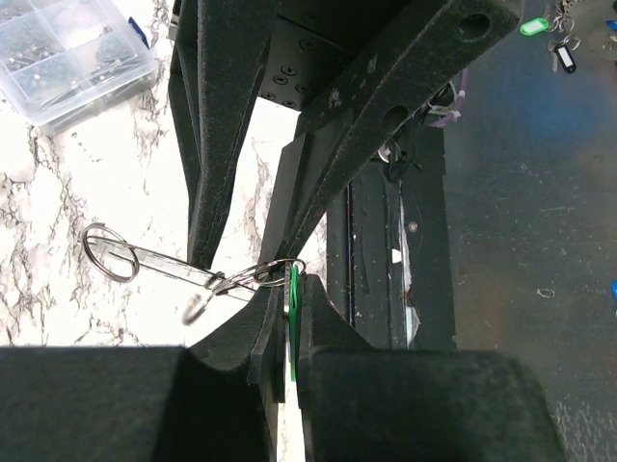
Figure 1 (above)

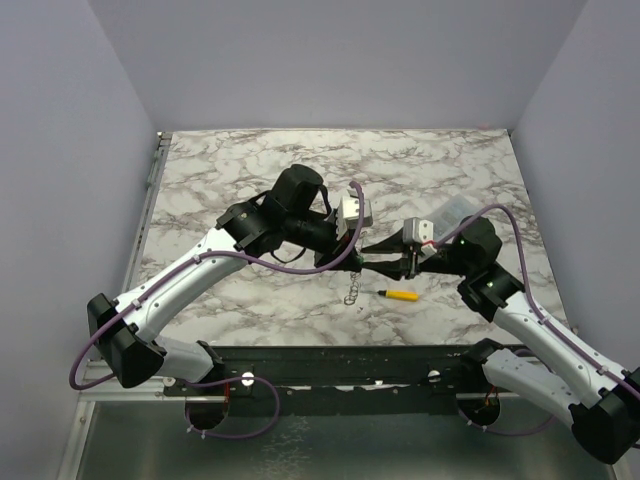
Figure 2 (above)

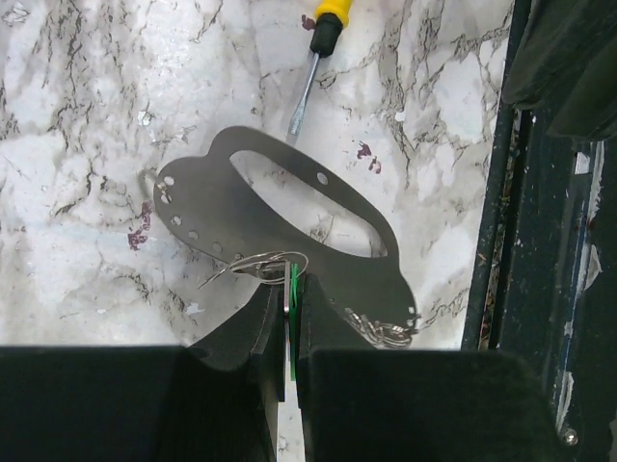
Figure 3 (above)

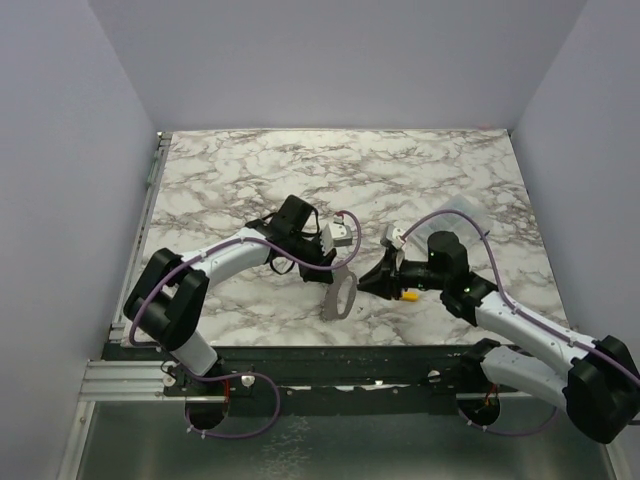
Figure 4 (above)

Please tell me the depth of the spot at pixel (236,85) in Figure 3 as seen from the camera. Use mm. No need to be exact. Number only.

203

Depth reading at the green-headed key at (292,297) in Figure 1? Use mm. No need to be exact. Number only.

121

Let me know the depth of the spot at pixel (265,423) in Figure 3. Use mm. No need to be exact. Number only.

72

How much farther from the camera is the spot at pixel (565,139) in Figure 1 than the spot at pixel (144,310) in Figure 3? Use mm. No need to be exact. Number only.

346

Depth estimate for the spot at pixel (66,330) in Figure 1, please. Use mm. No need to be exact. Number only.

354

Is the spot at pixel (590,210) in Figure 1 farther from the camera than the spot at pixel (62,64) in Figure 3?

Yep.

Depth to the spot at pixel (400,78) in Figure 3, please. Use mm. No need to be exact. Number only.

233

